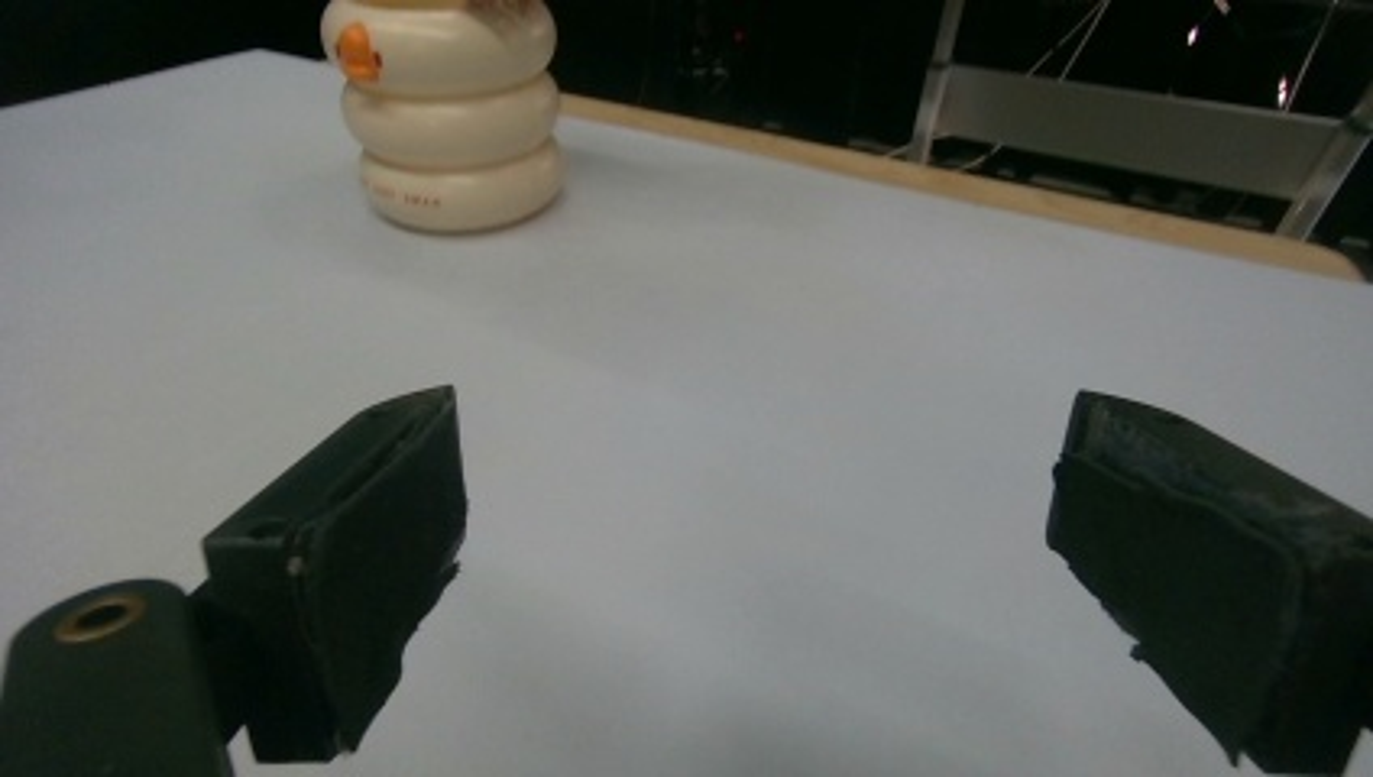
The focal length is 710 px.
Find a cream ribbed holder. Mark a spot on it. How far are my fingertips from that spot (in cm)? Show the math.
Where the fingertips would meet: pixel (740, 428), depth: about 11.2 cm
Cream ribbed holder: pixel (451, 114), depth: about 30.6 cm
Ahead = object depth - fingertip depth = 30.6 - 11.2 = 19.4 cm
Right of the fingertips: about -11.1 cm
Down from the fingertips: about -12.6 cm
Straight-line distance = sqrt(ahead^2 + right^2 + down^2) = sqrt(19.4^2 + (-11.1)^2 + (-12.6)^2) = 25.7 cm
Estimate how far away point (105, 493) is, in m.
0.209
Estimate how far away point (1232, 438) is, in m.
0.242
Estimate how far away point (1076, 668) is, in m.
0.174
